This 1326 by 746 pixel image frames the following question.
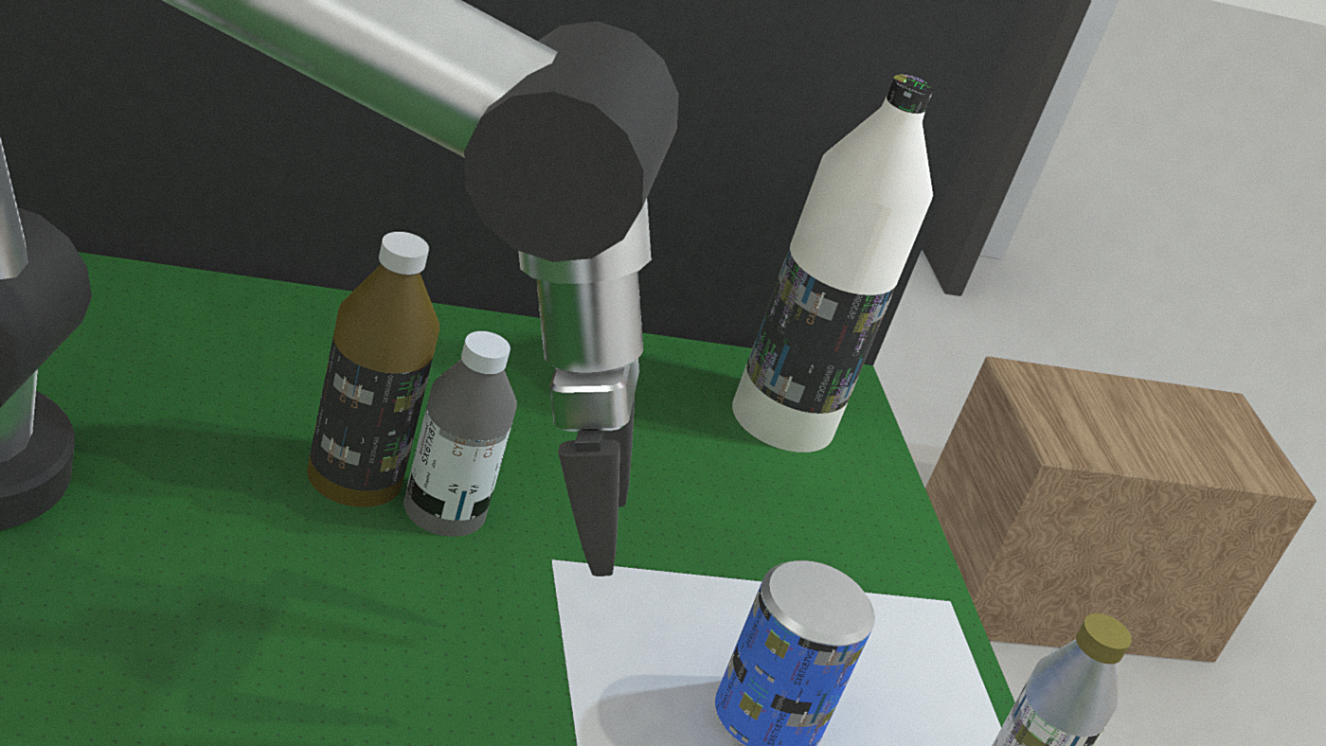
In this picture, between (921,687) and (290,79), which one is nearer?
(921,687)

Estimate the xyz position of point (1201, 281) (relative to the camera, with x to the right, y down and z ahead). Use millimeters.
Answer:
(1277, -217, 4013)

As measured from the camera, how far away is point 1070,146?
447.9 cm

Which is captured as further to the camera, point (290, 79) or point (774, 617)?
point (290, 79)

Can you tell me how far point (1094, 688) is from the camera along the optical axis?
1020mm

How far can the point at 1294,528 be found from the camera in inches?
104.10

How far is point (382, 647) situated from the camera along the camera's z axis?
106.6cm

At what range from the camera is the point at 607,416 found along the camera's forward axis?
0.943 meters

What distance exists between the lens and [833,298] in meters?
1.284

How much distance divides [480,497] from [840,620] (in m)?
0.273

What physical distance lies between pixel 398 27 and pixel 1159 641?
86.53 inches

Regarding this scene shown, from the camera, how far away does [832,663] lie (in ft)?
3.381

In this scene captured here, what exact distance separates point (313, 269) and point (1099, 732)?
0.724 metres

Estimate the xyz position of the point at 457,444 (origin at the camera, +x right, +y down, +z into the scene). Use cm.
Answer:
(-13.6, 4.7, 112.3)

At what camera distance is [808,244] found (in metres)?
1.280

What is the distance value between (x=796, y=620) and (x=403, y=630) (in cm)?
25.5

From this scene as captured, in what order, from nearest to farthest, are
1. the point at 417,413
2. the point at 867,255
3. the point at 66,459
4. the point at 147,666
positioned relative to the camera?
1. the point at 147,666
2. the point at 66,459
3. the point at 417,413
4. the point at 867,255
